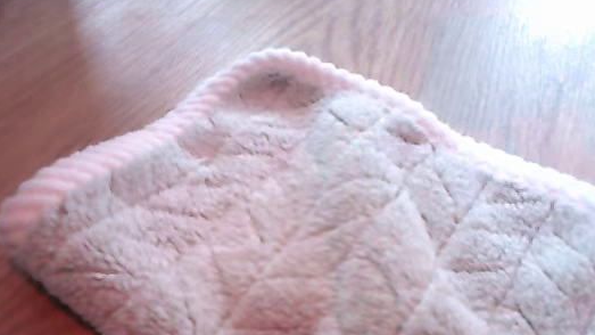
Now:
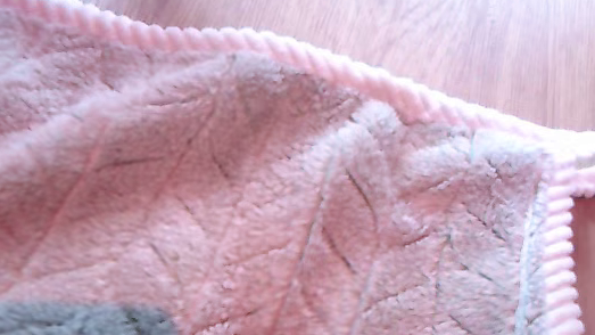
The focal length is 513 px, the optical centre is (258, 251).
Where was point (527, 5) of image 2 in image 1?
out of view
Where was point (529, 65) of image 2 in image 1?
out of view
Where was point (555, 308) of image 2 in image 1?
out of view
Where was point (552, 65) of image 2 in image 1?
out of view
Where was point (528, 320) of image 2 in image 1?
out of view
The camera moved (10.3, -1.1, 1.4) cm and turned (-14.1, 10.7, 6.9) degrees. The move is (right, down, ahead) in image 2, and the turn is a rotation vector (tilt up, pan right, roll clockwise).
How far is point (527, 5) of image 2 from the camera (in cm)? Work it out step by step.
Match in image 1: out of view, so can't triangulate
Depth ≈ 21.5 cm
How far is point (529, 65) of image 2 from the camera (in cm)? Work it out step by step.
Match in image 1: out of view, so can't triangulate
Depth ≈ 20.0 cm
